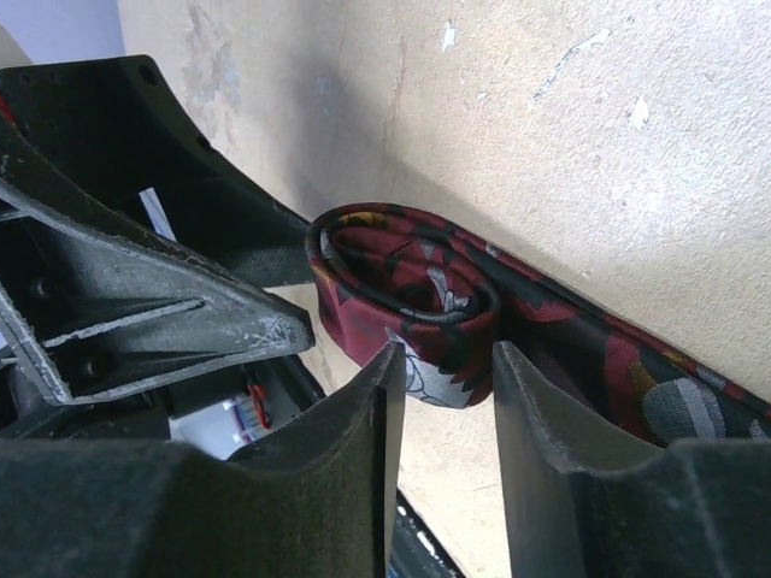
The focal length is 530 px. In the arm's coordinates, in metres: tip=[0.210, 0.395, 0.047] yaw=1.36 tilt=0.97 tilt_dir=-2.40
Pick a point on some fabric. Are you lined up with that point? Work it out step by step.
Fabric: at (421, 288)
Spot straight below the gripper: (448, 351)
Error right in the image ≈ -0.025 m
Error up in the image ≈ 0.010 m
Image right, in the arm's axes = (cos(yaw), sin(yaw)) = (cos(1.36), sin(1.36)) = (0.209, 0.978)
Image up, in the arm's axes = (-sin(yaw), cos(yaw)) = (-0.978, 0.209)
Move = error right × image right + error up × image up = -0.025 × (0.209, 0.978) + 0.010 × (-0.978, 0.209) = (-0.015, -0.022) m
Target = tip + move = (0.210, 0.395) + (-0.015, -0.022) = (0.195, 0.373) m
Distance to move = √((-0.015)² + (-0.022)²) = 0.027 m
Lined up (within 0.02 m)? 0.027 ≥ 0.02, so no
